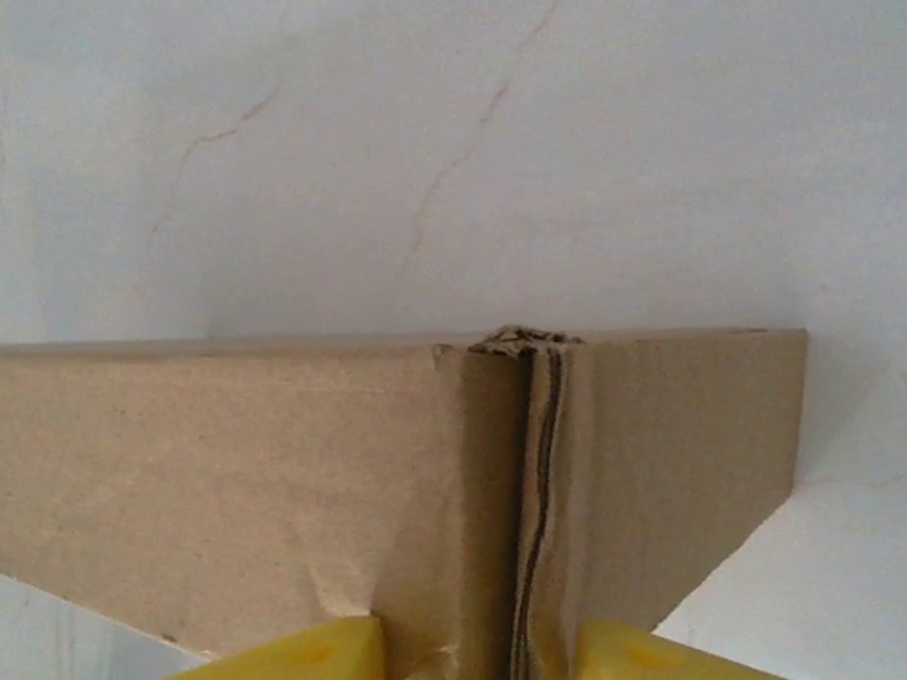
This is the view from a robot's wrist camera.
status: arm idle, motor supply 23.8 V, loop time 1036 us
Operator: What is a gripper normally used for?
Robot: It is used for grasping and holding objects.
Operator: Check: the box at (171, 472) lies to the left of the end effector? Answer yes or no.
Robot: yes
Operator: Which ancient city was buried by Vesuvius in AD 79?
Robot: Pompeii
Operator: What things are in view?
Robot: Brown cardboard, two yellow gripper fingers, a pale veined surface
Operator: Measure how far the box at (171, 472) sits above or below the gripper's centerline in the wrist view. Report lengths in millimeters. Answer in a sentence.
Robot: In the end effector frame, the vertical misalignment between the approach axis and the box at (171, 472) is 10 millimetres up.
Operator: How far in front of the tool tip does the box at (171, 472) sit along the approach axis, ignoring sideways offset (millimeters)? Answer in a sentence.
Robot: Depth-wise, along the approach, the box at (171, 472) lies in front of the fingers by 28 millimetres.
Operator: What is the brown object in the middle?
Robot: It is a piece of folded cardboard, like a cardboard box.
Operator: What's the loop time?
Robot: 1036 us
